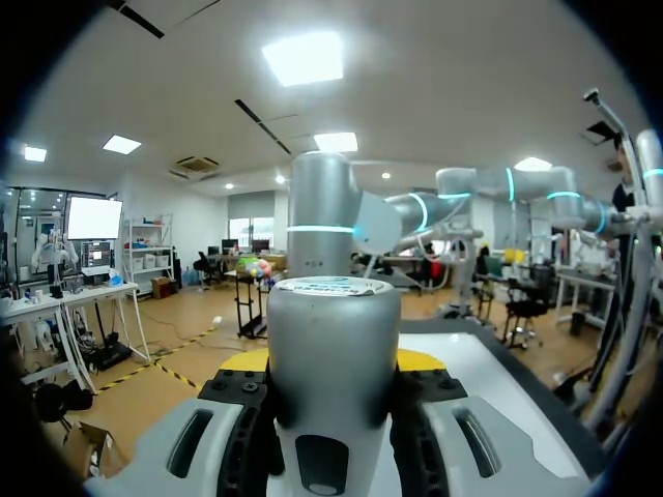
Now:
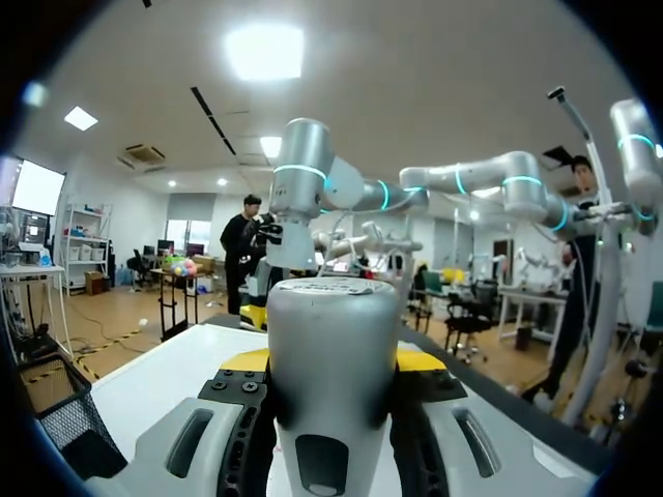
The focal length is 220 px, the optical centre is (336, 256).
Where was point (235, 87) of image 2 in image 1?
[280, 94]
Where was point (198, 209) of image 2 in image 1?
[259, 207]
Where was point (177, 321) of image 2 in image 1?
[253, 316]
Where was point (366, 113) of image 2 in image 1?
[413, 103]
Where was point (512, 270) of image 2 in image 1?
[569, 250]
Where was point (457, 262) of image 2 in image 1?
[517, 242]
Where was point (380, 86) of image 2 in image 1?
[422, 76]
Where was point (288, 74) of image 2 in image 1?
[331, 76]
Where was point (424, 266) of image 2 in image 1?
[485, 248]
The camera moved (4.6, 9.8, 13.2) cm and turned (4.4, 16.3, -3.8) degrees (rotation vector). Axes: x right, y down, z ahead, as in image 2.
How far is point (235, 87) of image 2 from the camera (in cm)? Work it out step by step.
Match in image 1: (280, 94)
Lens distortion: too large to triangulate
Depth ≈ 156.1 cm
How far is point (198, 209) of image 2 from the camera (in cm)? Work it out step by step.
Match in image 1: (259, 207)
Lens distortion: too large to triangulate
Depth ≈ 441.0 cm
